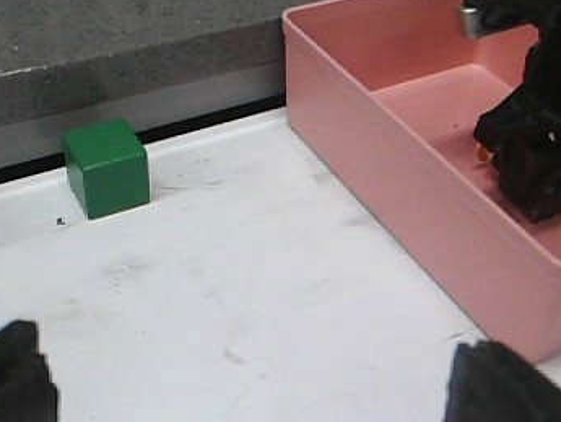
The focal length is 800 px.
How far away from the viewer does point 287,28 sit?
616 millimetres

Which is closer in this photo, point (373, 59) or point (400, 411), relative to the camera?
point (400, 411)

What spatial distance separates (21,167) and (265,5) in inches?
9.11

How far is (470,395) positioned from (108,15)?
564 millimetres

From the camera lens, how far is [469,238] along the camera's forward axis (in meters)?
0.499

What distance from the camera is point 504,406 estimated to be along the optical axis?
0.096 m

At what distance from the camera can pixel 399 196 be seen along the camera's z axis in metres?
0.555

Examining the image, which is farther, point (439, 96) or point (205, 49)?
point (439, 96)

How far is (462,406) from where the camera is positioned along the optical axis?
0.106 meters

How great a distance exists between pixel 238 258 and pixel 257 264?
15mm

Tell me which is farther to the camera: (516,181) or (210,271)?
(516,181)

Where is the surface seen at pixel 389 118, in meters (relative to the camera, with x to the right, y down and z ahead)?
(0.072, -0.062, 0.530)

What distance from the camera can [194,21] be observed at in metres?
0.616

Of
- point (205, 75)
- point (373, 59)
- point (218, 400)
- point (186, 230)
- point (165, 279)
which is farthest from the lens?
point (373, 59)

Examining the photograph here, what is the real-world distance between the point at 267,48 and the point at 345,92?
108mm

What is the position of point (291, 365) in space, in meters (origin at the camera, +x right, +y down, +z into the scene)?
(0.007, 0.096, 0.495)

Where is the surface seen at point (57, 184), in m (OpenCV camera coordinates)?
(-0.170, -0.020, 0.605)

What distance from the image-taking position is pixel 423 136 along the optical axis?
0.676 m

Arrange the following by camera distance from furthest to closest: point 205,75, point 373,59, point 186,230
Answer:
point 373,59 > point 205,75 > point 186,230

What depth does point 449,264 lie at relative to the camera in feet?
1.736

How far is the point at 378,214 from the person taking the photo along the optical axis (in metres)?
0.594

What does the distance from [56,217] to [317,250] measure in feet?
0.630

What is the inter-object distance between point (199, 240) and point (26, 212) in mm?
129
